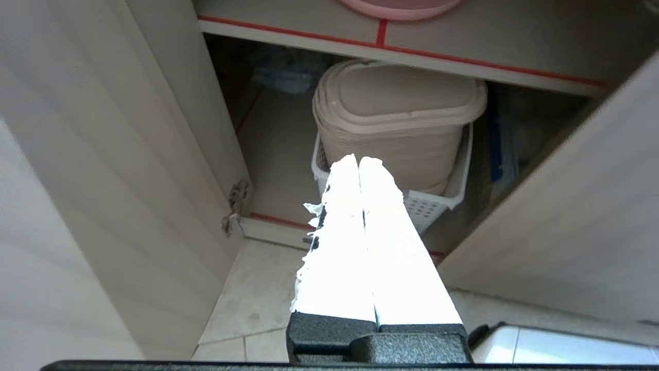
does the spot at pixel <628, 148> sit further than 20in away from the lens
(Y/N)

N.

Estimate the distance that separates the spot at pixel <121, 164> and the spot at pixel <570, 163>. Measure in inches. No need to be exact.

Roughly 17in.

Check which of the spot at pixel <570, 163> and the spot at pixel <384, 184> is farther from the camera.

The spot at pixel <570, 163> is deeper.

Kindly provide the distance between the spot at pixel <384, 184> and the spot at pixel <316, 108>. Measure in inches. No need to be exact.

Best guess: 17in.

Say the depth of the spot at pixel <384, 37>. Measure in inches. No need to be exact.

The spot at pixel <384, 37> sits about 16in away.

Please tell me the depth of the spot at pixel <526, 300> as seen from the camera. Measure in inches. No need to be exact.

About 27in.

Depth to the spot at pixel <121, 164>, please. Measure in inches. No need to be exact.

It's 13in away.

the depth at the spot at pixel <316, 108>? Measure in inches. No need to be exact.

About 20in.

